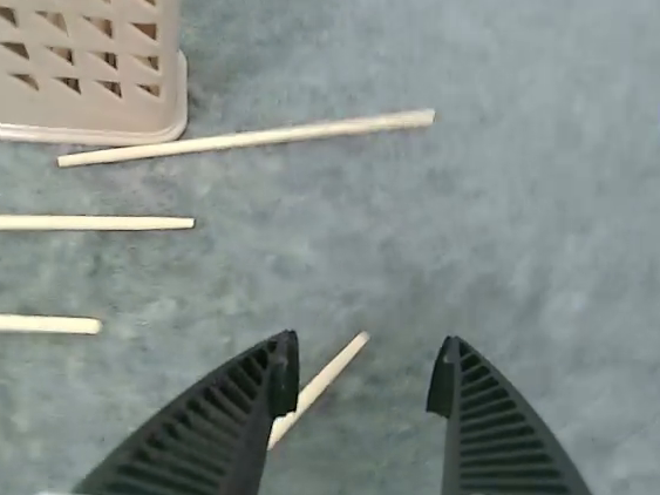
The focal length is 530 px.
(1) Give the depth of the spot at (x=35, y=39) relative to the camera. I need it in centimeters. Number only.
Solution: 18.2
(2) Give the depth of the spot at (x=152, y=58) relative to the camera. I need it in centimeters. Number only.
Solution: 19.9
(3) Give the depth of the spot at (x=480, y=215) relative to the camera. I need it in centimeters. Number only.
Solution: 24.7
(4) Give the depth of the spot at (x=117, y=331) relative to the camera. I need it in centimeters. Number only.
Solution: 20.0
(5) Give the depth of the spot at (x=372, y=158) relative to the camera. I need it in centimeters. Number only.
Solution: 24.9
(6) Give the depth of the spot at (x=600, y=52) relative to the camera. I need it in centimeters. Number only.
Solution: 32.0
